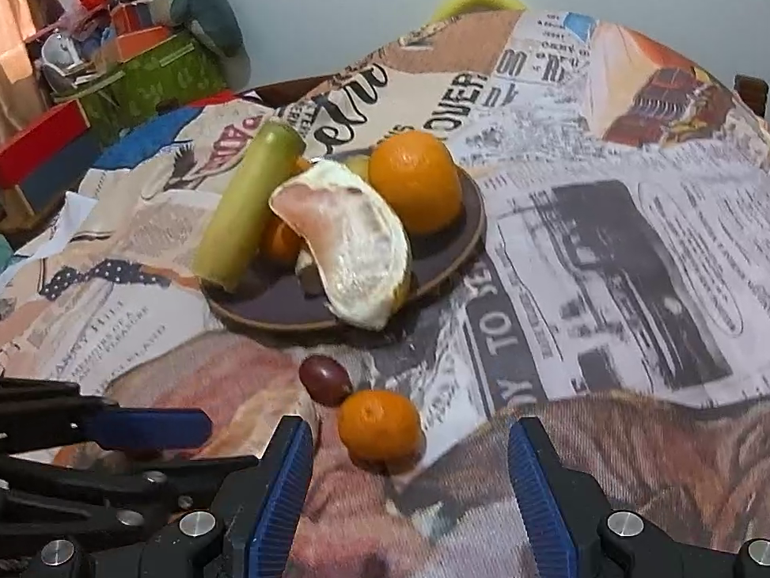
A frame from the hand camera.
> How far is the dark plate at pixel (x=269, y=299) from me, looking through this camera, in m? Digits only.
0.291
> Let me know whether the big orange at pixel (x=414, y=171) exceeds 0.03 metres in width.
yes
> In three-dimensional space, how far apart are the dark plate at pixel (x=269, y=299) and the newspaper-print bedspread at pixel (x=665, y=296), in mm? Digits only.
232
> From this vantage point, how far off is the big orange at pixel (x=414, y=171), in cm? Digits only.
27.0
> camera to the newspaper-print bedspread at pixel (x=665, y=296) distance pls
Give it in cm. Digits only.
24.7
